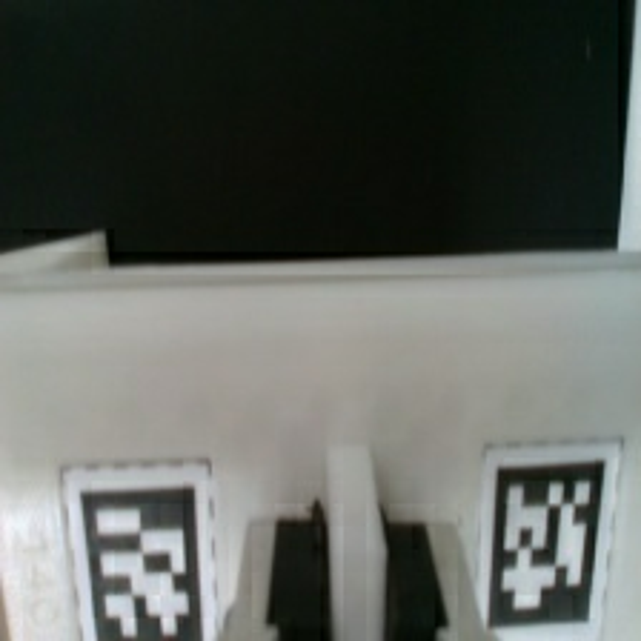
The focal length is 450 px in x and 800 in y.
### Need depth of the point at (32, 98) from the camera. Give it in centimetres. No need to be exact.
Somewhere near 14 cm.

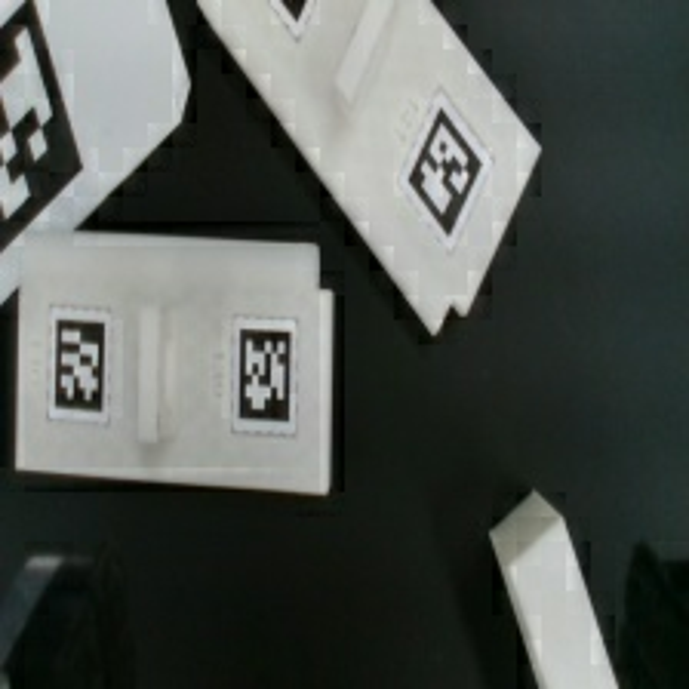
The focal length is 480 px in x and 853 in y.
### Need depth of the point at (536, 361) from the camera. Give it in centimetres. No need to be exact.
Somewhere near 19 cm.

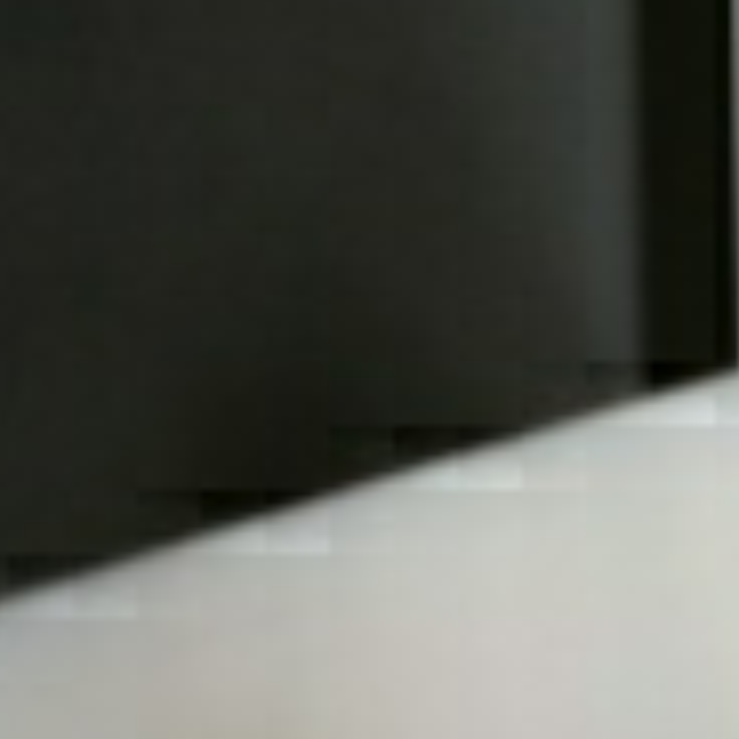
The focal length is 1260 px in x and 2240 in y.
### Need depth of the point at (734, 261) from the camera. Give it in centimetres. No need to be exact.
Somewhere near 22 cm.

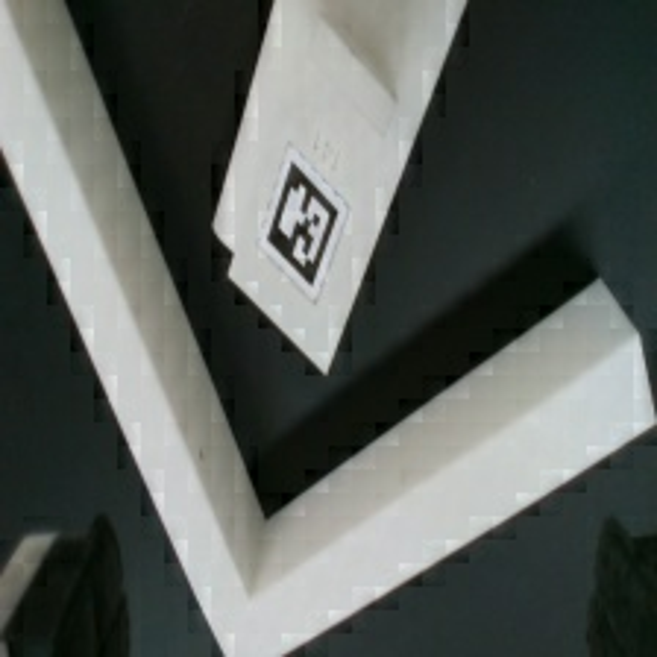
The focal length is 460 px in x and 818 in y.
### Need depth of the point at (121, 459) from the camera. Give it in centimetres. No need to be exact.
Somewhere near 21 cm.

